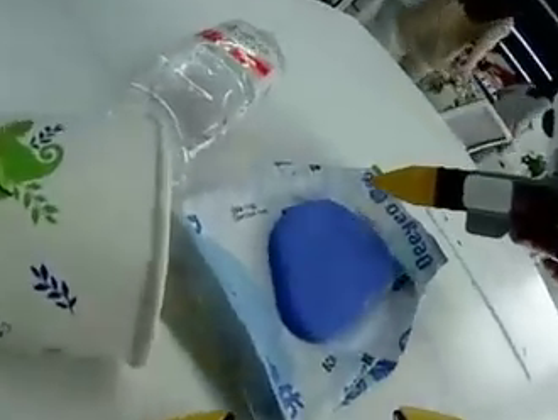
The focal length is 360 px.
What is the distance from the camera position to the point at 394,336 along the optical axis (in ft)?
0.647

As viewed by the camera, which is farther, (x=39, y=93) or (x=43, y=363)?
(x=39, y=93)

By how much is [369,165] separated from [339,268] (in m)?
0.164

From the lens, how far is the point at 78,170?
2.68 inches

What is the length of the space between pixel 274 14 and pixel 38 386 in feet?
1.539

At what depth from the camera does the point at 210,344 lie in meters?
0.131

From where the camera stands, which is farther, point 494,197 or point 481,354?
point 481,354

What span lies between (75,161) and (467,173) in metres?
0.202

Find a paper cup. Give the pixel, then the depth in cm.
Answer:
[17,236], 5.8 cm

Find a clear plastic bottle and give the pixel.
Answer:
(207, 83)

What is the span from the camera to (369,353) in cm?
17.8

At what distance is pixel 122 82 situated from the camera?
18.1cm

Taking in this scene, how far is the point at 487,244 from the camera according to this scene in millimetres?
498

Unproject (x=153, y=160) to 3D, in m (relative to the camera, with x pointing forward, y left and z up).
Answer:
(0.078, 0.029, 0.012)

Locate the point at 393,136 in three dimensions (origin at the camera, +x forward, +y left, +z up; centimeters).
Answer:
(44.1, -14.6, 9.9)

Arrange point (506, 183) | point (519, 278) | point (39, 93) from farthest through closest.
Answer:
point (519, 278), point (506, 183), point (39, 93)

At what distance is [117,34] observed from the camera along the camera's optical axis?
7.92 inches

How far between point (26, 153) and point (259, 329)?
0.109m

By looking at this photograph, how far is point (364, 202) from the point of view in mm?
256
